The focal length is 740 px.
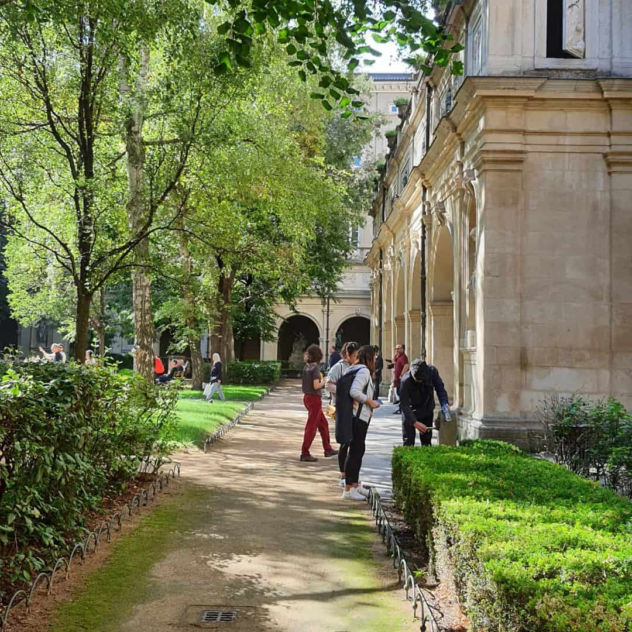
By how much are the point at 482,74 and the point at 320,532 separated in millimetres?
9350

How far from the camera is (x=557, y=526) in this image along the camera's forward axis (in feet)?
13.8

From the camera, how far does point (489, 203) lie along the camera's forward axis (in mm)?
12742

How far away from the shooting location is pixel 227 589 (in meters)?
5.12

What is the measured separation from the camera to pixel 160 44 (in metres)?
12.4

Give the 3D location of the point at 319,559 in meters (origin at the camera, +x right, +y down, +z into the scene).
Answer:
(0.03, 1.96, 5.96)

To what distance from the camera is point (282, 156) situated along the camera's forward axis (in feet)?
59.7

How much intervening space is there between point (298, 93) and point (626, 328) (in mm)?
12356

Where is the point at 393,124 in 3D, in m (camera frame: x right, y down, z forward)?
(5.67, -13.97, 54.19)

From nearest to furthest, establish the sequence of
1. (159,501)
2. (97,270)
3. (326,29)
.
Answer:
(159,501)
(97,270)
(326,29)

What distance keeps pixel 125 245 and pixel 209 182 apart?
4134 millimetres

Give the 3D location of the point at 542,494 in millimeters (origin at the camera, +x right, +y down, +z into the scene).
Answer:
(1636, 1293, 5359)

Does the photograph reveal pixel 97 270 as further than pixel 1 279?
No

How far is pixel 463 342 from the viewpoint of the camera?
14.4 metres

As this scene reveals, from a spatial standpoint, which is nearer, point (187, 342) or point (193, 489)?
point (193, 489)

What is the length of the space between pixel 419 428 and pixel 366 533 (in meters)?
3.09

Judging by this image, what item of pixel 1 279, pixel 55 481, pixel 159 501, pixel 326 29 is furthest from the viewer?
pixel 1 279

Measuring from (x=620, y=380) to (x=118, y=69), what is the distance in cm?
1002

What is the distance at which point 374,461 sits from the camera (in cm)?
1177

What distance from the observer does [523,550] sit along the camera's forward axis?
371 centimetres

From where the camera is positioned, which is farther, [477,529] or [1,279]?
[1,279]

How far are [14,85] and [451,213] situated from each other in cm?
901

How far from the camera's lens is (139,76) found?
1359 cm
